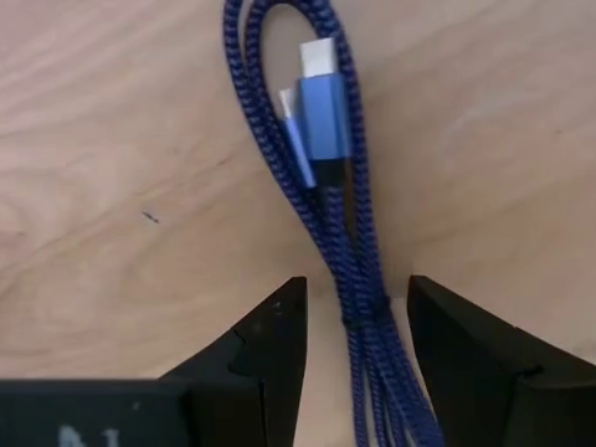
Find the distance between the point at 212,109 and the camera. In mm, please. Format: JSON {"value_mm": 109}
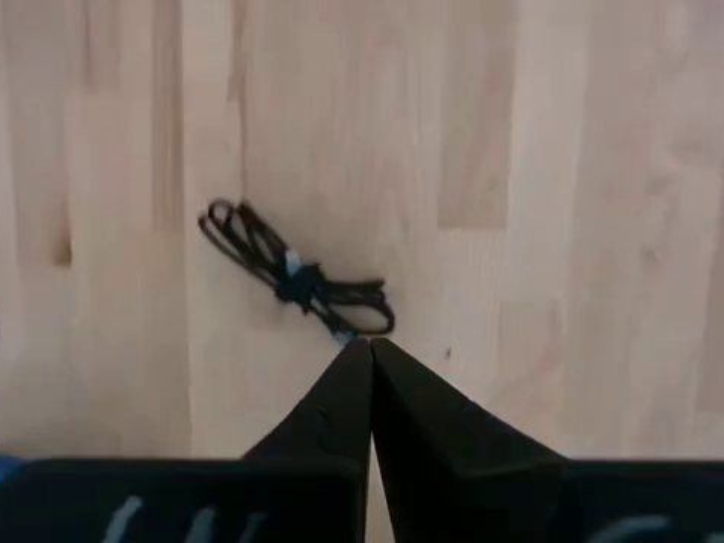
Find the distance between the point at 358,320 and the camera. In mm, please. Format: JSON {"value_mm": 362}
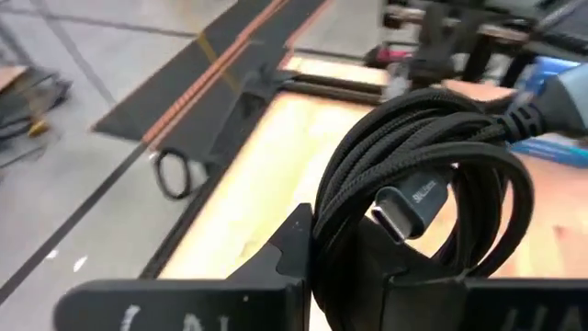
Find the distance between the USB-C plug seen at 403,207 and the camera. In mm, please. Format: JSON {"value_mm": 81}
